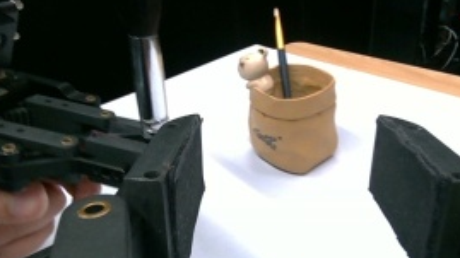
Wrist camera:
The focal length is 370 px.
Side to side, the width of the tan sack-shaped cup is about 8 cm.
Seen from the camera, the tan sack-shaped cup lies at a depth of 31 cm.
